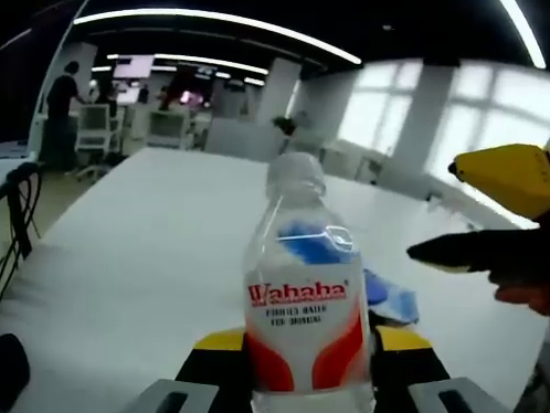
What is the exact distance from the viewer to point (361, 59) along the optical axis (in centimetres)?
388.1

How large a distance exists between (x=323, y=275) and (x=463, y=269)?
0.373 feet

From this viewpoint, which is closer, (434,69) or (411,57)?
(434,69)

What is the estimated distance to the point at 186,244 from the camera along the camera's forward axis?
0.361 metres

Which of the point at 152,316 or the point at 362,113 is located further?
the point at 362,113

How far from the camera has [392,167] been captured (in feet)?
9.823

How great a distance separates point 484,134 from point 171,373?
10.124ft

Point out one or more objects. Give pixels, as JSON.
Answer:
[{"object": "Wahaha water bottle", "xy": [307, 323]}]

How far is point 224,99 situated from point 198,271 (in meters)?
2.567

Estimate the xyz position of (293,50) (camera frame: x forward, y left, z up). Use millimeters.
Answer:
(4480, -284, 3580)

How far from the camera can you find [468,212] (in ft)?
6.133

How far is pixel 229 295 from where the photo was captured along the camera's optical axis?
0.282 m

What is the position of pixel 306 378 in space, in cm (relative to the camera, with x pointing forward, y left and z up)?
(6.4, -0.9, -5.9)

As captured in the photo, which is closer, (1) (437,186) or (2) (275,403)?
(2) (275,403)

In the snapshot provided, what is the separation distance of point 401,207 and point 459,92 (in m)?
2.532

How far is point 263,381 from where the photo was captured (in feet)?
0.240

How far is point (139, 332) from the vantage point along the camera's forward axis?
0.623 feet

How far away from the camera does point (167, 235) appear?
369 mm
